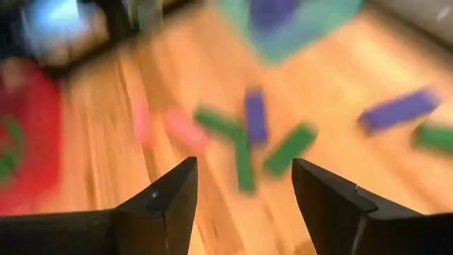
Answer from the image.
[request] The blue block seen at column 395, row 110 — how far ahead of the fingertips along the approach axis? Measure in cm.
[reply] roughly 15.0 cm
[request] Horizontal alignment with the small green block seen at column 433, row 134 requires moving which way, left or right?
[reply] right
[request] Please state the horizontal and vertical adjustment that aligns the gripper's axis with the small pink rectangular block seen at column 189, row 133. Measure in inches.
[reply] left 2.8 in; down 2.6 in
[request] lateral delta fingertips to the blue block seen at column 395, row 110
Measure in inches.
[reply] right 6.8 in
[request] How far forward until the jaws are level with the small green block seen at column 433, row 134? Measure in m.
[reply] roughly 0.120 m
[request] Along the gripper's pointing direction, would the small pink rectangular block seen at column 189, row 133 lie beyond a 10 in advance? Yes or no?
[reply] no
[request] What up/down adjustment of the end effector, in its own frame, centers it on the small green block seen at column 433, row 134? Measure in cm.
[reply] down 3.3 cm
